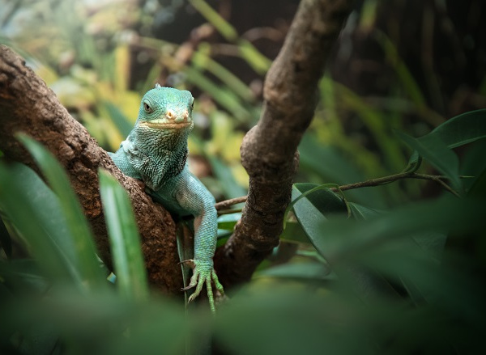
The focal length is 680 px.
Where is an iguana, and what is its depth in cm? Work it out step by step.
Pixel: (172, 175)
Opposite edges: (147, 92), (213, 310)
Size in pixels = √((213 − 147)² + (310 − 92)²) = 228 px
Real size ≈ 12.9 cm
Depth = focal length × real size ÷ size in pixels = 680 × 12.9 ÷ 228 = 38.5 cm
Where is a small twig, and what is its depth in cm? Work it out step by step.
Pixel: (363, 184)
Opposite edges: (215, 206), (445, 177)
Size in pixels = √((445 − 215)² + (206 − 177)²) = 232 px
Real size ≈ 11.4 cm
Depth = focal length × real size ÷ size in pixels = 680 × 11.4 ÷ 232 = 33.4 cm
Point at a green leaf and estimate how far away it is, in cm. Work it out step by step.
Pixel: (67, 209)
Opposite edges: (25, 135), (101, 284)
Size in pixels = √((101 − 25)² + (284 − 135)²) = 167 px
Real size ≈ 6.5 cm
Depth = focal length × real size ÷ size in pixels = 680 × 6.5 ÷ 167 = 26.5 cm
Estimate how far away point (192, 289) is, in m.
0.357
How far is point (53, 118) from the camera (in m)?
0.304
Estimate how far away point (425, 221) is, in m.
0.234
